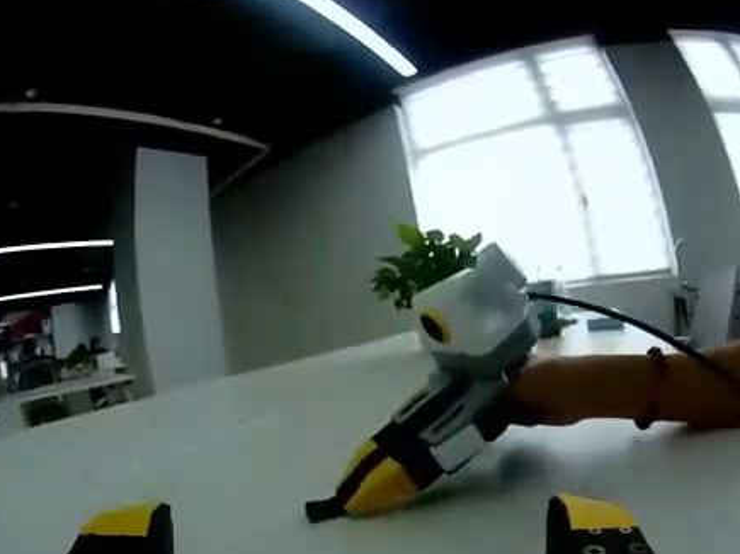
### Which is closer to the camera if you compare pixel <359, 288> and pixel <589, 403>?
Going with pixel <589, 403>.

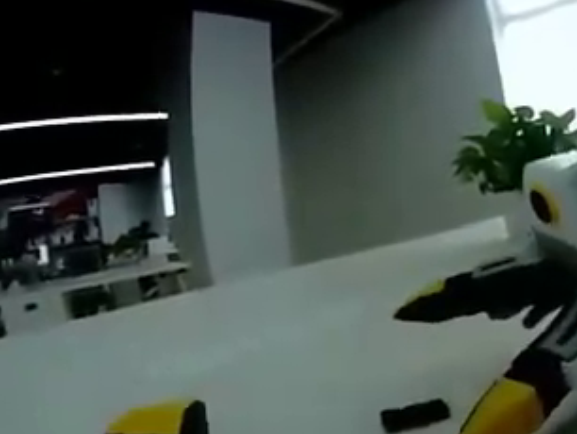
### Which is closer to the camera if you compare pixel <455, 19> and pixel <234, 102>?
Going with pixel <455, 19>.

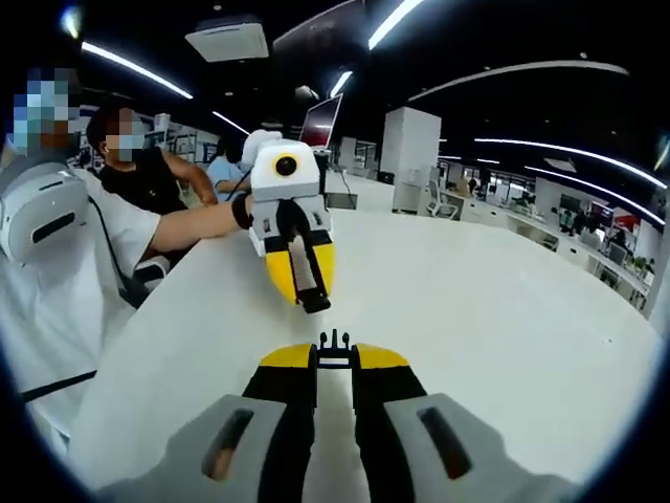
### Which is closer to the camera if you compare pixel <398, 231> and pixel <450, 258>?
Going with pixel <450, 258>.

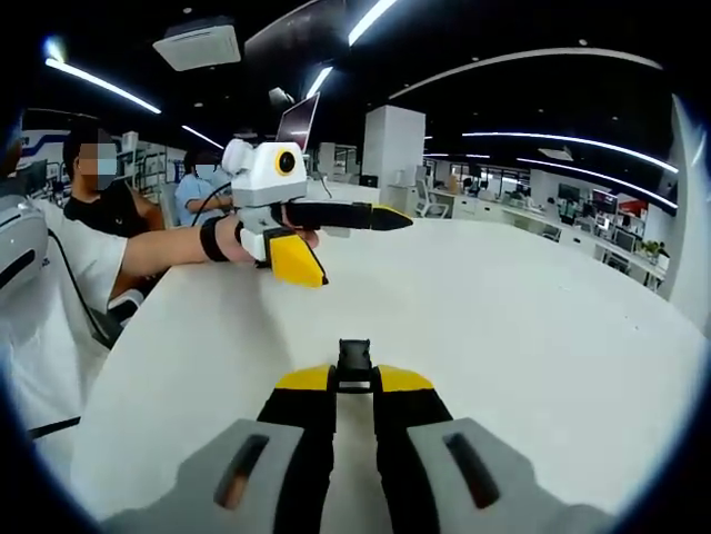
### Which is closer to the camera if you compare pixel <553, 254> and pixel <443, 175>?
Going with pixel <553, 254>.

